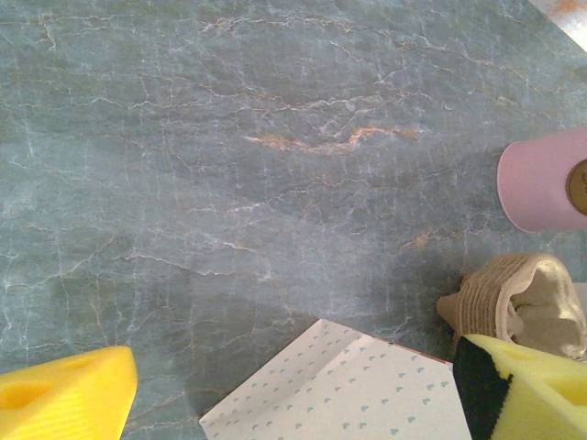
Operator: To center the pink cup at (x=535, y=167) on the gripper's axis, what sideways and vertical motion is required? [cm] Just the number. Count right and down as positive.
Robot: 24.1, 3.5
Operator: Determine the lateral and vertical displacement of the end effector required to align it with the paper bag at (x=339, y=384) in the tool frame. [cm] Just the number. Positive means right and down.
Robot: 2.5, 8.8
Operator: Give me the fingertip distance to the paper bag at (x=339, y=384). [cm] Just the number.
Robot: 11.2
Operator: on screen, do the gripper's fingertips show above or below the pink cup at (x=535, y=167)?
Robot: below
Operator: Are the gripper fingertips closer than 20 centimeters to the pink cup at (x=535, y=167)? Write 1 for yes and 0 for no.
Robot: 0
